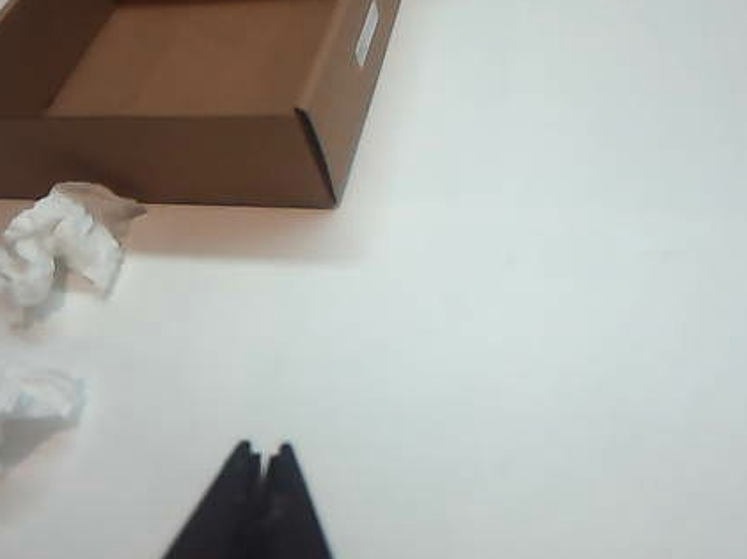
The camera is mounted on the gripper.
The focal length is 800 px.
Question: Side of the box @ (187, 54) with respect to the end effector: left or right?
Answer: left

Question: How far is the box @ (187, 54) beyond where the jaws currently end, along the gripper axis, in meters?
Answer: 0.376 meters

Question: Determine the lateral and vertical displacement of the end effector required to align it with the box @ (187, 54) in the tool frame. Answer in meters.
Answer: left: 0.090 meters, then down: 0.113 meters

